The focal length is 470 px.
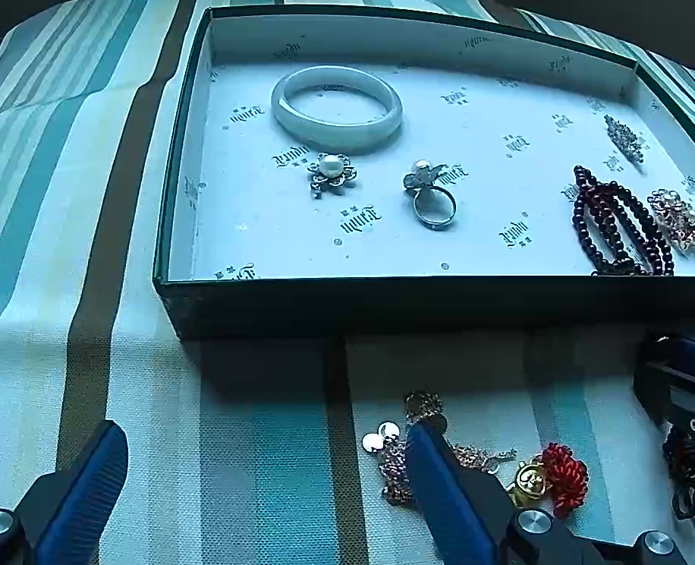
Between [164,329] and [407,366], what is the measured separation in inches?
3.39

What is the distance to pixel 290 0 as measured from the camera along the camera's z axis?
362mm

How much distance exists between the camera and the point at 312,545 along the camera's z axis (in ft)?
0.398

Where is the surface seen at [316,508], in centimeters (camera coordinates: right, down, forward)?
(-0.8, 6.7, 12.8)

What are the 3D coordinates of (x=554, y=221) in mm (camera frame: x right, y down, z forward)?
(103, -31, 213)

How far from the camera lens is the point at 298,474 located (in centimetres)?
13.3

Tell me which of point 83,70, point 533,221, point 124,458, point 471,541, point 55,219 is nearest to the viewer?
point 471,541

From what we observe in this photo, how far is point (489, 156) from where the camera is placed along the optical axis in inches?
9.22

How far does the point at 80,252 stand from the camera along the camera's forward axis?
0.169 meters

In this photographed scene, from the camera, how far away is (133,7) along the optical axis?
360 mm

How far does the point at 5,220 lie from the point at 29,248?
0.028 m

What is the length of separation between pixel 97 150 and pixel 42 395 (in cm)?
13.3

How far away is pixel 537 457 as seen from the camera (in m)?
0.145

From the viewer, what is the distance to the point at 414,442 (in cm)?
10.9

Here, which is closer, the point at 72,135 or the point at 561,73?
the point at 72,135

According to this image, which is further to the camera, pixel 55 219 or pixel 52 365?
pixel 55 219

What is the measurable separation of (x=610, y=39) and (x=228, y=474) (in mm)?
635

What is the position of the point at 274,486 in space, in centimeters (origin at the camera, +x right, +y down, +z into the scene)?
(-2.1, 6.1, 13.0)

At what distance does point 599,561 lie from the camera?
0.228 ft

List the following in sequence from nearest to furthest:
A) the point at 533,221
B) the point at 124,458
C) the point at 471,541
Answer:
the point at 471,541 → the point at 124,458 → the point at 533,221

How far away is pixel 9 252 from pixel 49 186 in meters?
0.042

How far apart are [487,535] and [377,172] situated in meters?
0.170
